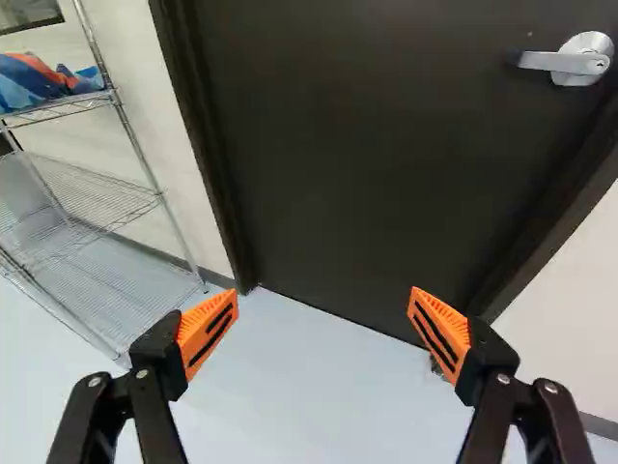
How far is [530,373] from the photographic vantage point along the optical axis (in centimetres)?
67.4

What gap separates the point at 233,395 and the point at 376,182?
2.725 ft

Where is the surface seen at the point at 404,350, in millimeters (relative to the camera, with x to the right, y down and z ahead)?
(348, 432, 924)

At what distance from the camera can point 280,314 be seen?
1033 mm

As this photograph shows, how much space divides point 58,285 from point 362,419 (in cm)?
150.9

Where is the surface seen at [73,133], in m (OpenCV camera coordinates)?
(-0.911, -0.407, 0.843)

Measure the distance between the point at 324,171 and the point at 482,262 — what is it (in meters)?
0.47

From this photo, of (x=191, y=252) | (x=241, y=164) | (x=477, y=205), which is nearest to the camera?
(x=477, y=205)

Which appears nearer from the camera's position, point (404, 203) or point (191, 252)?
point (404, 203)

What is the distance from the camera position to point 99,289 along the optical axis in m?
1.10

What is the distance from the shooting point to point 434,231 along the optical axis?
602 mm

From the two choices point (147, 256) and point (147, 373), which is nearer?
point (147, 373)

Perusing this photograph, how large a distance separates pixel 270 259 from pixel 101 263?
991mm

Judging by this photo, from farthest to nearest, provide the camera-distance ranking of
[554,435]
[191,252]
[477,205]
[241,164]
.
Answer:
[191,252]
[241,164]
[477,205]
[554,435]

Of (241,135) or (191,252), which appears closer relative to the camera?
(241,135)

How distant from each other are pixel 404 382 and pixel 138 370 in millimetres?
947

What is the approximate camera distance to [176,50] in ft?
1.62

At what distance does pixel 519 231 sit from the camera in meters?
0.51

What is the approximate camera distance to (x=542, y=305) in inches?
21.16

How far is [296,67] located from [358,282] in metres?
0.66

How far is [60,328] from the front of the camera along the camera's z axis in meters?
0.95

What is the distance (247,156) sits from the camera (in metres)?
0.70

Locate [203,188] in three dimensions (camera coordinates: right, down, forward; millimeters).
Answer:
(-381, -179, 776)
